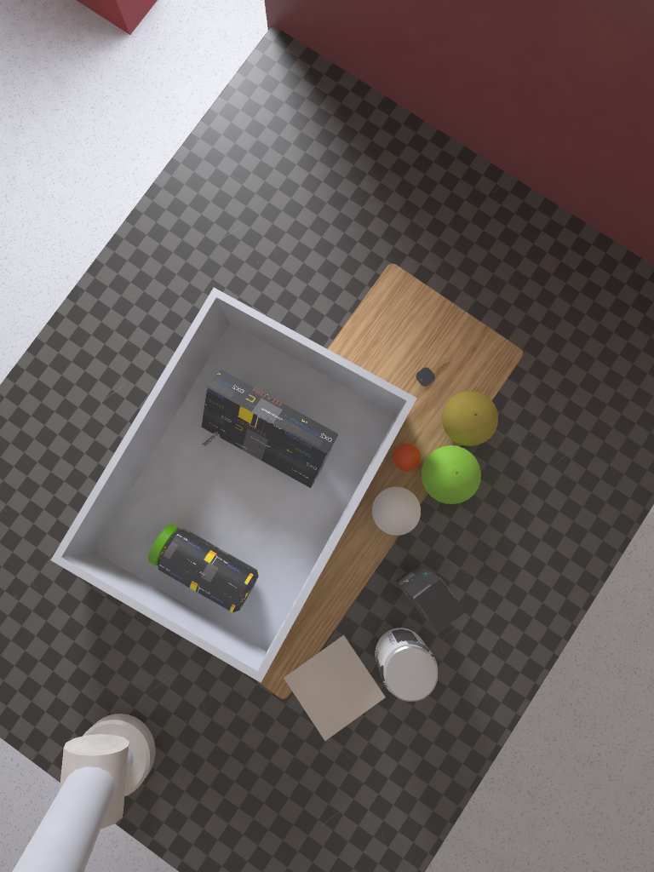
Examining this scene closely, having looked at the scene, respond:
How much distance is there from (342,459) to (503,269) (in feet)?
1.226

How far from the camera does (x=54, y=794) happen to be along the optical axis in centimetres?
166.6

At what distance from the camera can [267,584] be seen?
0.926m

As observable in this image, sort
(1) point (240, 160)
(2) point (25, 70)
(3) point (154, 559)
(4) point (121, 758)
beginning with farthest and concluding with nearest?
1. (2) point (25, 70)
2. (1) point (240, 160)
3. (3) point (154, 559)
4. (4) point (121, 758)

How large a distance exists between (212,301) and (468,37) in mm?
455

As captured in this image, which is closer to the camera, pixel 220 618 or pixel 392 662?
pixel 392 662

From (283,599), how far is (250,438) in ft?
0.762

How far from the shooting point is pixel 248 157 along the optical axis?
1007mm

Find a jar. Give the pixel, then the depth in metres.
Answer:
(406, 664), 0.799 metres

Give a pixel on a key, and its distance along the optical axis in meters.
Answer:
(429,373), 0.962 meters

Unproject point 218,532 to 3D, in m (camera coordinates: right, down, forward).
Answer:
(-0.154, 0.137, 0.935)

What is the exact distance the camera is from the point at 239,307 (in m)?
0.854

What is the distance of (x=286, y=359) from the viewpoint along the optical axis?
96.5 cm

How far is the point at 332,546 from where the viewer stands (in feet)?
2.681

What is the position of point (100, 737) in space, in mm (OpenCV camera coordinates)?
(-287, 382, 833)

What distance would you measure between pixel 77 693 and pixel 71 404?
40.7 cm

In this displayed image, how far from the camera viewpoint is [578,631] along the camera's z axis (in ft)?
5.618

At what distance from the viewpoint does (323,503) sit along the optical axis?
0.940 m

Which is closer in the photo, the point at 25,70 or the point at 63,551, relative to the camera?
the point at 63,551
